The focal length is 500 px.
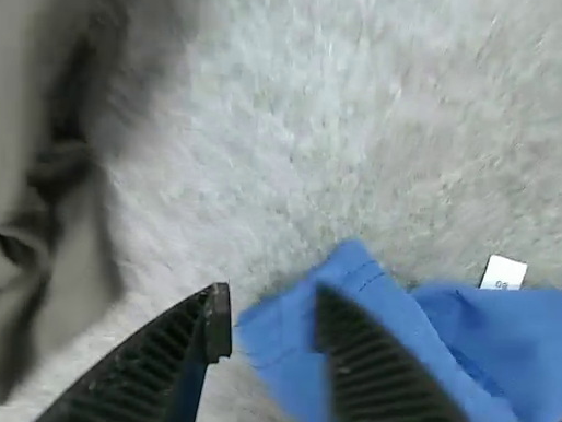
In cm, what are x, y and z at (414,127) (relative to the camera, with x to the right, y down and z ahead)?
(4.9, -3.0, 18.5)

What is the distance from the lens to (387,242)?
0.659 feet

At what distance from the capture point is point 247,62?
171mm

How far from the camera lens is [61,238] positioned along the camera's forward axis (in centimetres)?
18.6

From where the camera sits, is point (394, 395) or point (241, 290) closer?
point (394, 395)

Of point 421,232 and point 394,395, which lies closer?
point 394,395

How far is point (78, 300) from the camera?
195mm

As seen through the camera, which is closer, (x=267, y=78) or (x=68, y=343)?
(x=267, y=78)

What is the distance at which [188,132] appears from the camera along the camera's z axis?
0.177 metres

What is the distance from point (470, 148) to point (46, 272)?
16.8 cm

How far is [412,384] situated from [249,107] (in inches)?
4.46

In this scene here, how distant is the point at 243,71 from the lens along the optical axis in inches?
6.76

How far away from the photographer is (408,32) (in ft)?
0.568

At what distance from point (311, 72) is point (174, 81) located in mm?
47

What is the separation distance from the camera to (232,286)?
20.1 cm

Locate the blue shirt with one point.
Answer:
[438,338]

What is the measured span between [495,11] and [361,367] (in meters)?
0.136

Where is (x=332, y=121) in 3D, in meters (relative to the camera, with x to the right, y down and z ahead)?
(0.019, -0.032, 0.181)
